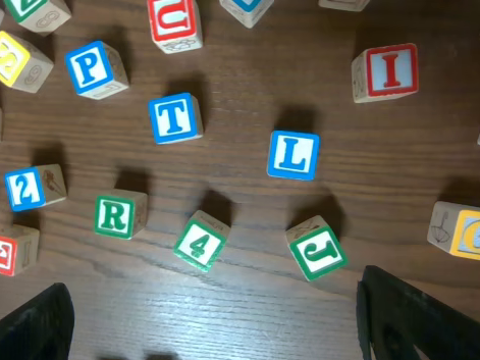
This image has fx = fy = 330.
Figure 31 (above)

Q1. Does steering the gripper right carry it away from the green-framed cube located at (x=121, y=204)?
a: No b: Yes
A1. b

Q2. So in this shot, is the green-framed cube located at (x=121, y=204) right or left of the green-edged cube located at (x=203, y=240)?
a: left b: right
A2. a

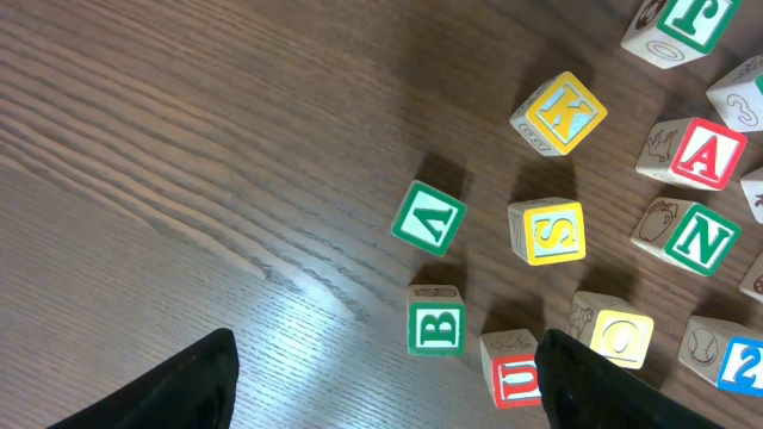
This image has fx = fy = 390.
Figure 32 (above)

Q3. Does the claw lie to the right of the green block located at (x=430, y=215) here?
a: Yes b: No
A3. b

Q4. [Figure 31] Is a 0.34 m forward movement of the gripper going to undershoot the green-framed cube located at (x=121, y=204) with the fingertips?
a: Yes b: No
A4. b

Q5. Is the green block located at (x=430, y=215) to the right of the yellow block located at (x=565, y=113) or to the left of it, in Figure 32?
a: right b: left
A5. b

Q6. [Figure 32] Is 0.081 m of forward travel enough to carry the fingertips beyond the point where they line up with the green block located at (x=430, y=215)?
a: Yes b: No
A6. b

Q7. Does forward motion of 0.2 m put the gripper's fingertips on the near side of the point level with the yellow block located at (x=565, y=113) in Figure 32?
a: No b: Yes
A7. a

